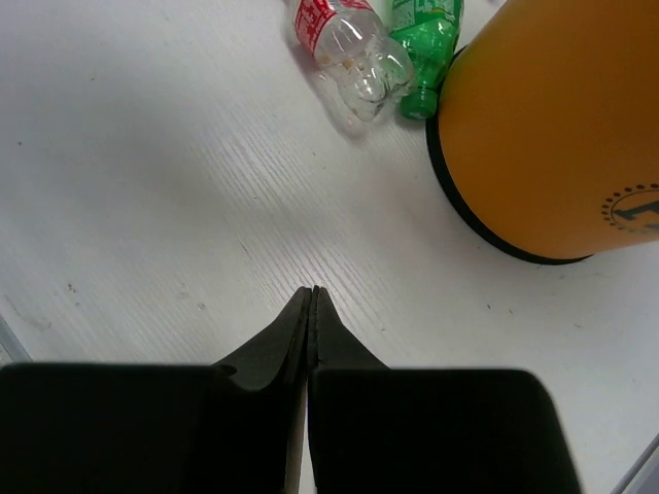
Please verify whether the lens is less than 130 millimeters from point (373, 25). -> no
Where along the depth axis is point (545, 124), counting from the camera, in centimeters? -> approximately 24.3 centimeters
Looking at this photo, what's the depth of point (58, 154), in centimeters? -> approximately 28.4 centimeters
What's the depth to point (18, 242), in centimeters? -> approximately 26.9 centimeters
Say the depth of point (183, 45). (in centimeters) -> approximately 32.0 centimeters
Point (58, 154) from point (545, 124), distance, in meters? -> approximately 0.328 meters
